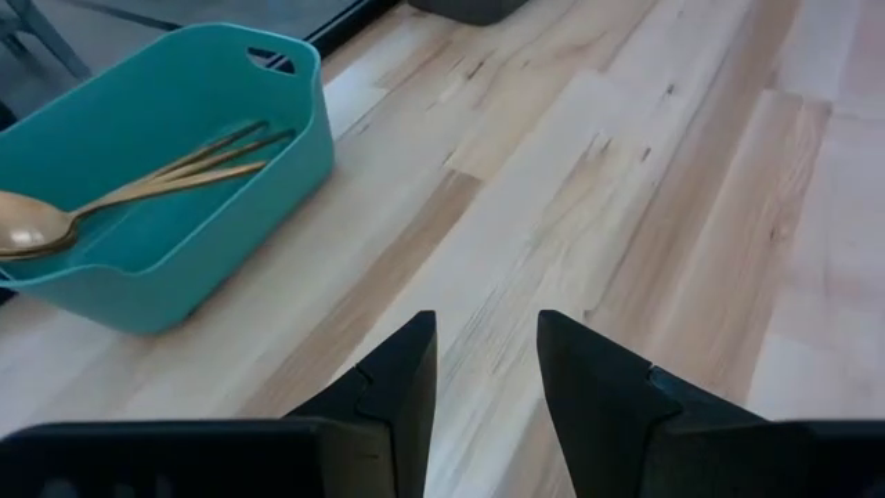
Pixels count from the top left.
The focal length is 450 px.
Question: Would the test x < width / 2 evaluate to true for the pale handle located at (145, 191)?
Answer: yes

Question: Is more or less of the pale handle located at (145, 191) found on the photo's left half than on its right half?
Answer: more

